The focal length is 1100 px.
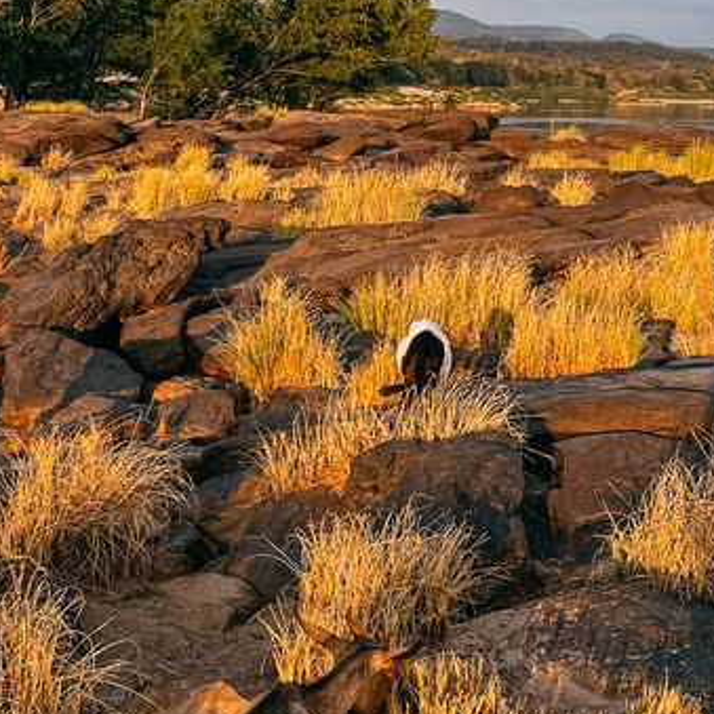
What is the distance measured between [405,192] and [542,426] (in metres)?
10.2

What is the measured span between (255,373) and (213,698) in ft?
17.5

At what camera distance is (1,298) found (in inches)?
457

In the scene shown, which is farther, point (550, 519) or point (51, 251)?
point (51, 251)

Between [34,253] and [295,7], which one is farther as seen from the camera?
[295,7]

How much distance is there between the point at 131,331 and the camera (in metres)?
10.5

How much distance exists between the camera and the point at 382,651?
358 cm

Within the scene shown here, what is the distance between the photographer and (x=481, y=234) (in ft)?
44.0

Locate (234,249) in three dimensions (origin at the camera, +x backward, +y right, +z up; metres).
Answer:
(-13.95, -1.52, 1.32)

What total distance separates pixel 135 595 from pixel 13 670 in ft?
5.31

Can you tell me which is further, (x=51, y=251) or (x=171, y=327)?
(x=51, y=251)

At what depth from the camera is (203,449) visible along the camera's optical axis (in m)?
7.70

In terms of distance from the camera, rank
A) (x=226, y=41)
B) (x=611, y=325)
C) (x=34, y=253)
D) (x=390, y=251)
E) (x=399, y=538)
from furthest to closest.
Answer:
(x=226, y=41) → (x=34, y=253) → (x=390, y=251) → (x=611, y=325) → (x=399, y=538)

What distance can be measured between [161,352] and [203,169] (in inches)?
420

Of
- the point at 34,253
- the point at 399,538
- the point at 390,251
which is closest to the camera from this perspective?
the point at 399,538

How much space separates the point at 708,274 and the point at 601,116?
52.1m

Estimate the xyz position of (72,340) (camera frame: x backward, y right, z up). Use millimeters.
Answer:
(-9646, -2458, 136)

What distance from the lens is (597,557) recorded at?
17.8 ft

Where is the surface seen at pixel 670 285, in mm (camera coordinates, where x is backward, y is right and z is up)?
(-10803, 3080, 697)

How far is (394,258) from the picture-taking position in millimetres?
12189

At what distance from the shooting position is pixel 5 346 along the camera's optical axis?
9.82 metres

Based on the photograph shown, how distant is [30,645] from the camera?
4.06m

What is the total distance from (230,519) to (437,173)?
13.8 meters
